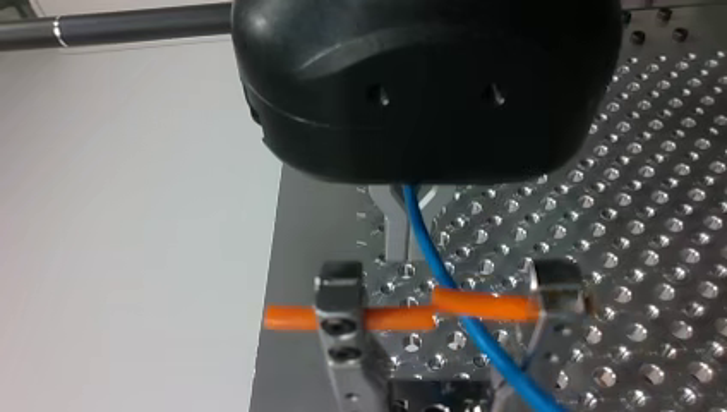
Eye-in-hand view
### Tell me the distance from the viewpoint to the spot at x=294, y=175.
The camera is 319 millimetres from the spot at x=294, y=175.

### Tell me the distance from the viewpoint to the spot at x=571, y=174.
The camera is 304 millimetres from the spot at x=571, y=174.

### Tell me the distance from the viewpoint to the spot at x=122, y=282.
The camera is 288 millimetres from the spot at x=122, y=282.

